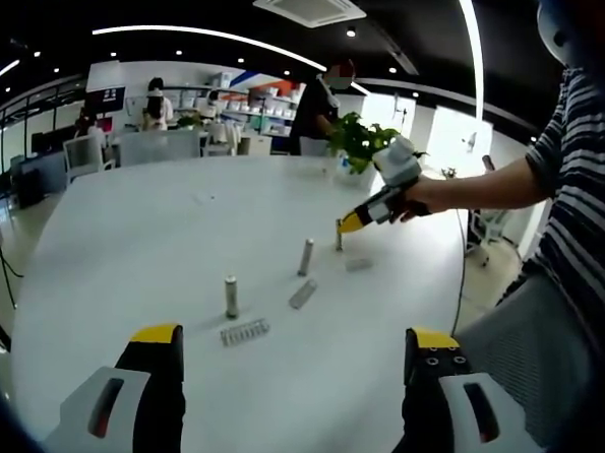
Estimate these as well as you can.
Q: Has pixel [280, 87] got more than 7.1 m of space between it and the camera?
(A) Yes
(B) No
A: (B) No
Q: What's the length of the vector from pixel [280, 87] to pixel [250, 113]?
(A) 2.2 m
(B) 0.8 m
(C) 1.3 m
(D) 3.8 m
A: (C) 1.3 m
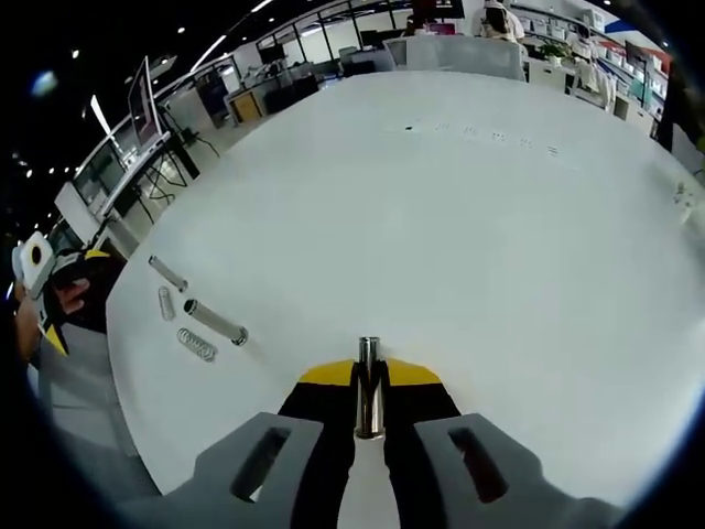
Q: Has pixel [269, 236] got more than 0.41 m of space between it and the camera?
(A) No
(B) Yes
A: (A) No
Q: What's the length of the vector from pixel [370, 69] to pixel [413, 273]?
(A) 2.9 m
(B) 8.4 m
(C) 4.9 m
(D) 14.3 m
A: (C) 4.9 m
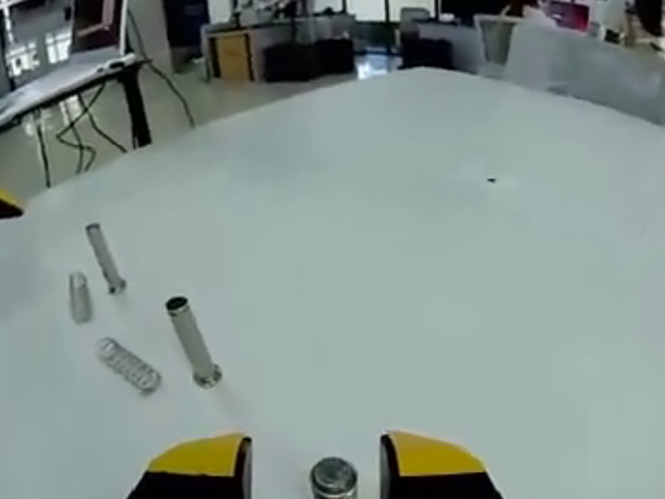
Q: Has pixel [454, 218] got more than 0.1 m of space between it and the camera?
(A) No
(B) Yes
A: (B) Yes
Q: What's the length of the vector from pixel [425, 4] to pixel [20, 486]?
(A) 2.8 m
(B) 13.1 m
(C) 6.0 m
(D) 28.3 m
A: (C) 6.0 m
